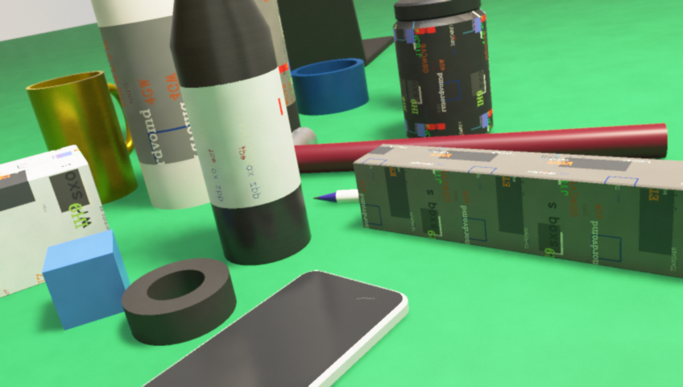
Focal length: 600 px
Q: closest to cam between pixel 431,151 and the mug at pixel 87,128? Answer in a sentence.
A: Looking at pixel 431,151 and the mug at pixel 87,128, what sits nearer the lens is pixel 431,151.
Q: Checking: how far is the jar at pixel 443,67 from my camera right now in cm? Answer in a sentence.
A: From where the picture was taken, the jar at pixel 443,67 is about 50.2 cm away.
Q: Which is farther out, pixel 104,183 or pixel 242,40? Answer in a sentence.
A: Looking at pixel 104,183 and pixel 242,40, the one further back is pixel 104,183.
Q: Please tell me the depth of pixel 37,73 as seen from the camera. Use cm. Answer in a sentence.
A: As far as I can tell, pixel 37,73 is 170.9 cm from the camera.
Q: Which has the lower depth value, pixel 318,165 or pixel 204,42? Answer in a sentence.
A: In the comparison between pixel 318,165 and pixel 204,42, the closer to the camera is pixel 204,42.
